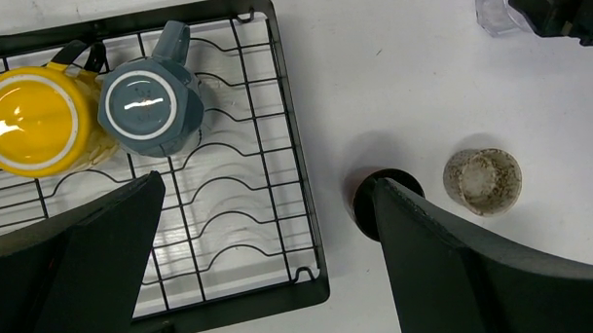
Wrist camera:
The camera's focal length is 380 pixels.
- To stack the beige-brown cup at (x=482, y=179) on top of the yellow mug at (x=38, y=129), which way across the picture must the beige-brown cup at (x=482, y=179) be moved, left or right?
= left
- Suppose the grey mug at (x=151, y=107) gets nudged to the right in the picture; would it end up more centred?
= yes
- Scanning the photo from left to right, which object comes up first: the beige-brown cup at (x=482, y=179) or the yellow mug at (x=38, y=129)?
= the yellow mug
- Sliding the grey mug at (x=151, y=107) straight sideways out of the frame, which way is the shorter trip, left or right?
= left
